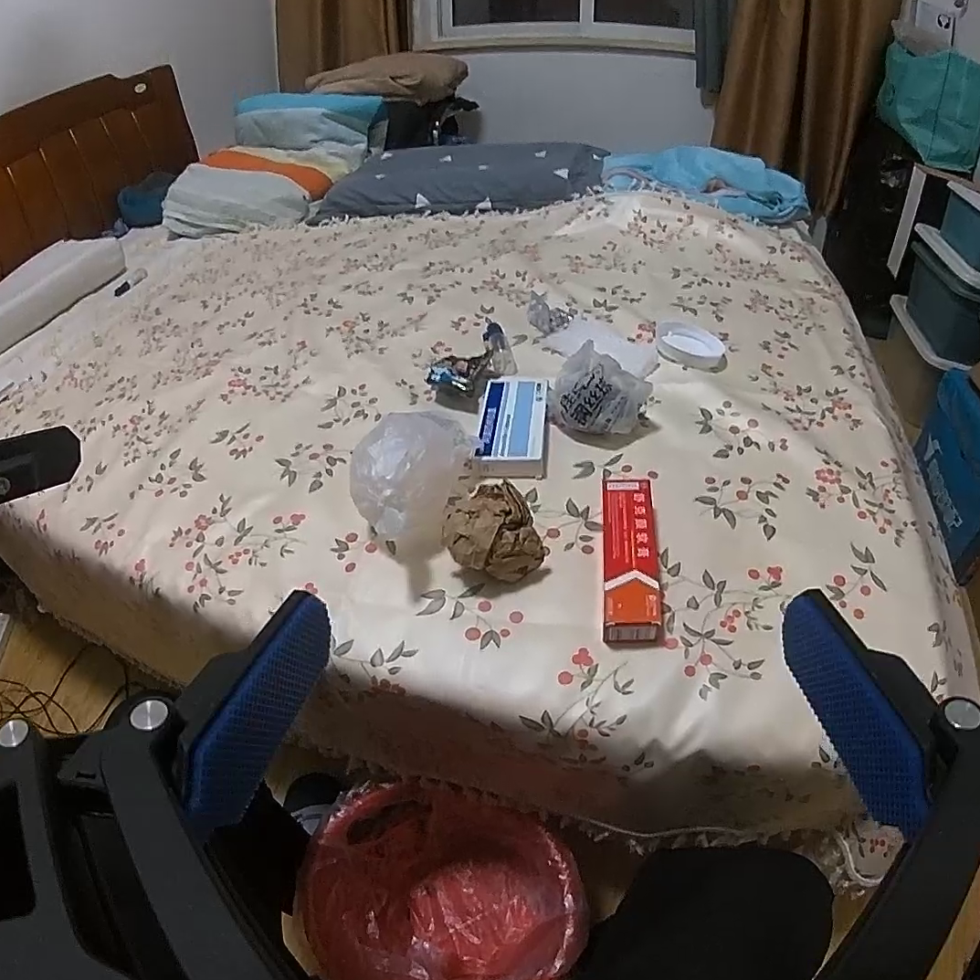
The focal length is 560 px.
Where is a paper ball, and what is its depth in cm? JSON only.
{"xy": [493, 533], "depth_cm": 40.9}
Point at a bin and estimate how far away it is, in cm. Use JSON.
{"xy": [441, 894], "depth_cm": 62.5}
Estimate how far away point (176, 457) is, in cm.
55.3
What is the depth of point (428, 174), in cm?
119.6
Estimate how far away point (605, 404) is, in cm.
54.9
